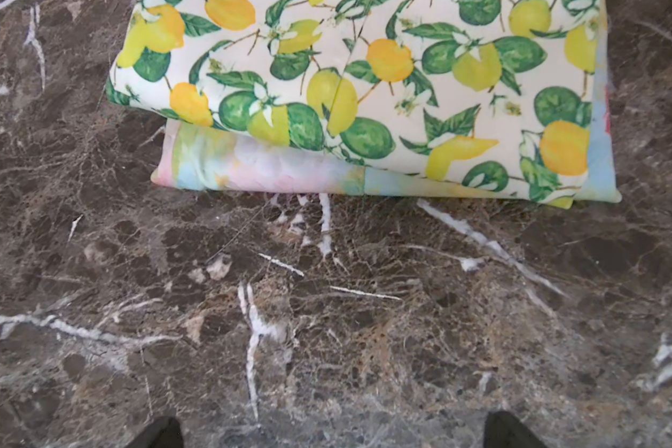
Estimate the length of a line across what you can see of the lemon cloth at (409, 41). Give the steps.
Physical size ≈ 21.5 cm
Opposite edges: (131, 17), (595, 58)
Apparent size = √((595 - 131)² + (58 - 17)²) = 466 px
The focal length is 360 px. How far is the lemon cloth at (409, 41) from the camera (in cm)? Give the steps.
Distance from the camera = focal length · physical size / apparent size = 360 · 21.5 / 466 = 16.6 cm
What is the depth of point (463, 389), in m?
0.183
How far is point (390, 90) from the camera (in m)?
0.168
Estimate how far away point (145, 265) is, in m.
0.227
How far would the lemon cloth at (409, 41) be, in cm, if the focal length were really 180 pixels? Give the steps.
Distance from the camera = focal length · physical size / apparent size = 180 · 21.5 / 466 = 8.3 cm
